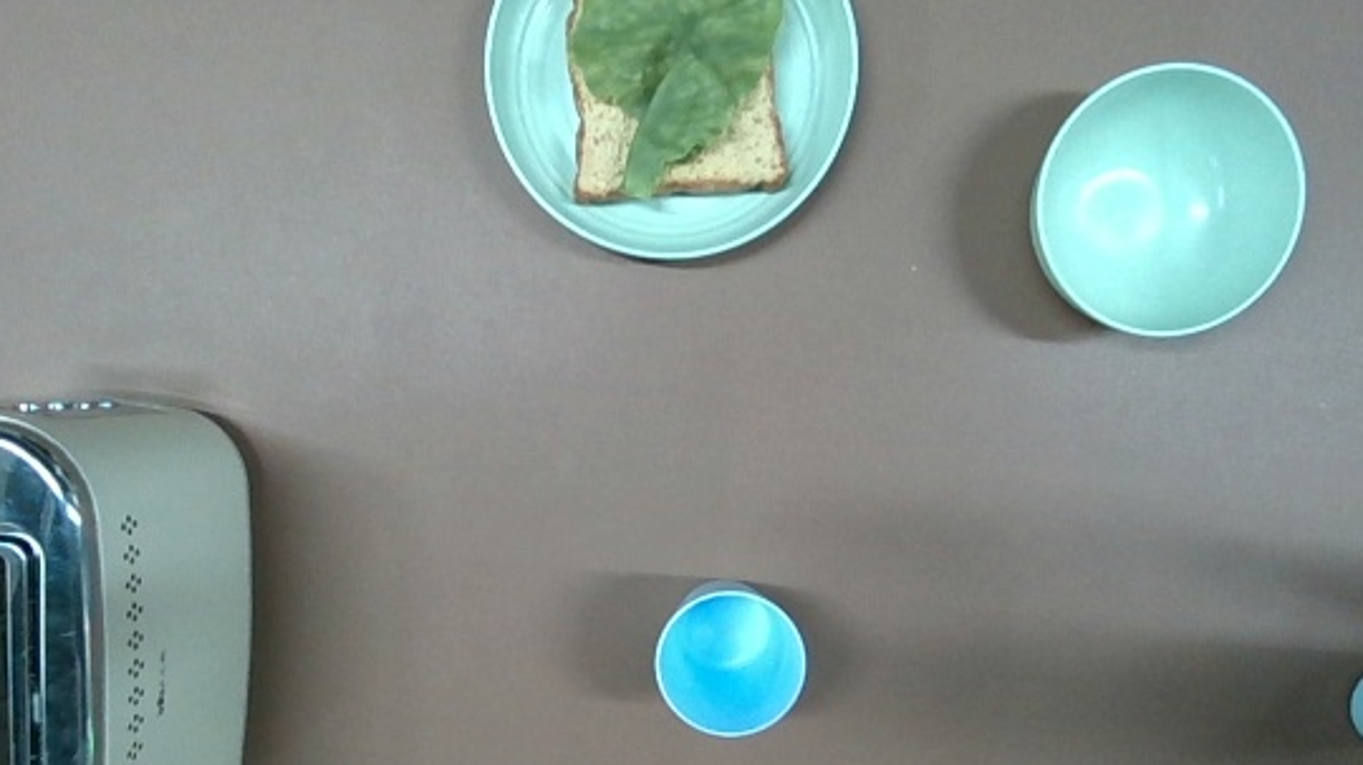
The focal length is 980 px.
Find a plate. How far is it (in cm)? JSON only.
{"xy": [526, 41], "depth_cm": 53.2}
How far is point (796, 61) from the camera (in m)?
0.53
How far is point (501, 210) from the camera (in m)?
0.56
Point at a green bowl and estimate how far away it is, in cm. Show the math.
Pixel: (1172, 180)
Opposite edges: (1053, 141), (1285, 257)
Apparent size = √((1285 − 1053)² + (257 − 141)²) = 259 px
Actual size ≈ 13.4 cm
Depth = focal length × actual size / apparent size = 980 × 13.4 / 259 = 50.7 cm
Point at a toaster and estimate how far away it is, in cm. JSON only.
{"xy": [56, 546], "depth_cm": 40.5}
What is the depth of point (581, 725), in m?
0.60
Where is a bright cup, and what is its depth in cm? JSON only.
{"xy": [728, 660], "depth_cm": 57.8}
